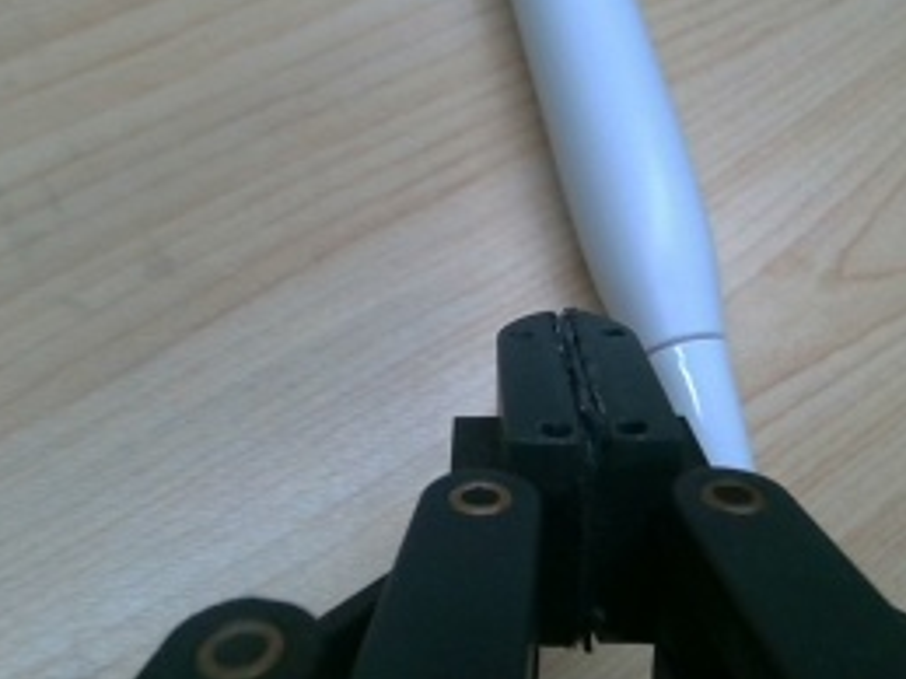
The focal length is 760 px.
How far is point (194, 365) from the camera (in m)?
0.136
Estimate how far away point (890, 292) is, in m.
0.157
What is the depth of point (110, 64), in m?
0.158
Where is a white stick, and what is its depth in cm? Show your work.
Pixel: (634, 204)
Opposite edges: (568, 206), (689, 170)
Apparent size = √((689 - 568)² + (206 - 170)²) = 126 px
Actual size ≈ 2.3 cm
Depth = focal length · actual size / apparent size = 760 · 2.3 / 126 = 13.9 cm
